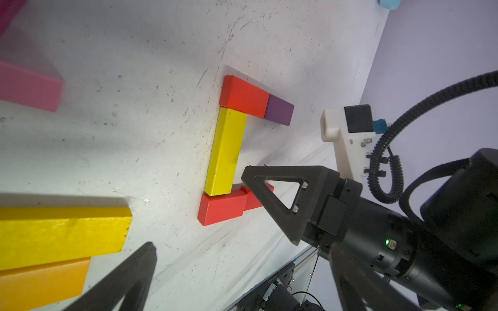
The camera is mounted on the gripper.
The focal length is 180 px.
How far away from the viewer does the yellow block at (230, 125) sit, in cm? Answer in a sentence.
The range from the camera to the yellow block at (230, 125) is 18.2 cm.

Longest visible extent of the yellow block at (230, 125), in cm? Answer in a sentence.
The overall length of the yellow block at (230, 125) works out to 8.8 cm.

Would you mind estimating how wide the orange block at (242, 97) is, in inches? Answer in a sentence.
The true width of the orange block at (242, 97) is 1.1 in.

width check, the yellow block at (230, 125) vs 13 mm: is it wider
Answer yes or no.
yes

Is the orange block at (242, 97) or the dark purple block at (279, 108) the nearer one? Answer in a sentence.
From the camera's viewpoint, the closer of the orange block at (242, 97) and the dark purple block at (279, 108) is the orange block.

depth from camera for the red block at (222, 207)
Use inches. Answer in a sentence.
From where the picture was taken, the red block at (222, 207) is about 8.0 in away.

